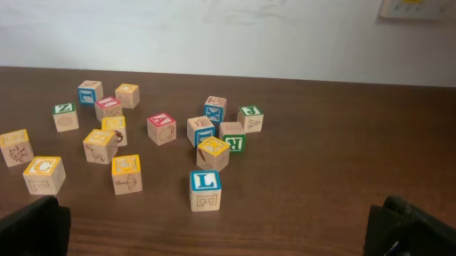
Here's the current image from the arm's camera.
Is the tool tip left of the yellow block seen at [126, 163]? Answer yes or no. No.
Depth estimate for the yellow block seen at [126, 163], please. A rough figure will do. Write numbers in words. Thirty-three centimetres.
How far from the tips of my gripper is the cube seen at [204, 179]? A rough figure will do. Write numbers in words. Twenty-two centimetres.
